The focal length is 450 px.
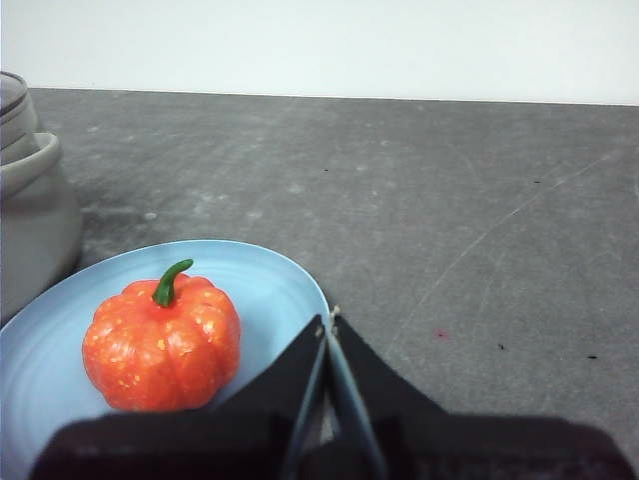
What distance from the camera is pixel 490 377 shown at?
0.867 feet

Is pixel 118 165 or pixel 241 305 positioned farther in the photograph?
pixel 118 165

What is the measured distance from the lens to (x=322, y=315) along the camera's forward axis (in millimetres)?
280

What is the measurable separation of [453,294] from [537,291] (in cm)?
5.9

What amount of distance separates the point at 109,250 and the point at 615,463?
402 mm

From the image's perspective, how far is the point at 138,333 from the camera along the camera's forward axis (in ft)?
0.732

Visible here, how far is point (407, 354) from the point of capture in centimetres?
28.1

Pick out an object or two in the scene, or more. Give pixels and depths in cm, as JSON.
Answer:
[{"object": "blue plate", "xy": [40, 339], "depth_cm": 29.0}, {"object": "orange-red pumpkin", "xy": [161, 343], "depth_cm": 21.9}]

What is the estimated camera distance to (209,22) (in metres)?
0.740

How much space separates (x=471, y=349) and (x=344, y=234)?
15.5cm

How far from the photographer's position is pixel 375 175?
1.624ft

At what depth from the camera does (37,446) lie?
23.2 cm

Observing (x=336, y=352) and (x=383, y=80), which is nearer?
(x=336, y=352)

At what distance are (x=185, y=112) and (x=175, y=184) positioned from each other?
265 mm

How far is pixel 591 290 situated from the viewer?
322 millimetres

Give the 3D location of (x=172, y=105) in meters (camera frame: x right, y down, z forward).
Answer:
(-0.254, -0.218, 0.740)

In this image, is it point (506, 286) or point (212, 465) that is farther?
point (506, 286)

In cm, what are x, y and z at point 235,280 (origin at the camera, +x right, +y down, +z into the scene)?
(-6.9, 3.1, 33.7)
